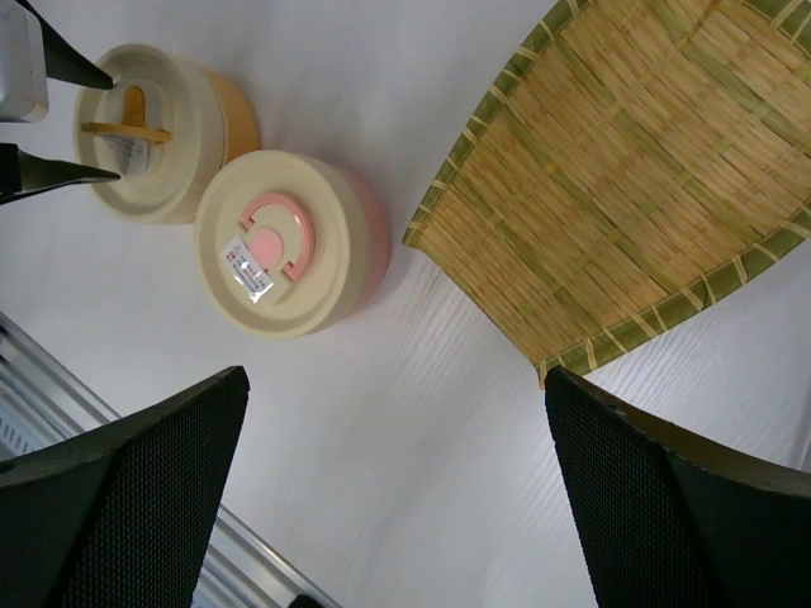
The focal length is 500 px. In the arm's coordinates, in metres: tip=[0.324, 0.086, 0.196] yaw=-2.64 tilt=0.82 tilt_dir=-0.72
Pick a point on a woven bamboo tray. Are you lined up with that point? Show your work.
Woven bamboo tray: at (626, 176)
Where the gripper would land if lowered straight down: (487, 314)
Offset right in the picture ≈ 0.074 m
Offset up in the picture ≈ 0.080 m
Picture right, in the arm's axes = (cos(yaw), sin(yaw)) = (cos(-2.64), sin(-2.64)) = (-0.877, -0.481)
Picture up, in the arm's axes = (-sin(yaw), cos(yaw)) = (0.481, -0.877)
Move = offset right * picture right + offset up * picture up = 0.074 * (-0.877, -0.481) + 0.080 * (0.481, -0.877) = (-0.026, -0.106) m
New position = tip + move = (0.324, 0.086) + (-0.026, -0.106) = (0.298, -0.020) m
Length of the move = sqrt((-0.026)^2 + (-0.106)^2) = 0.109 m
Lined up (within 0.02 m)? 0.109 >= 0.02, so no
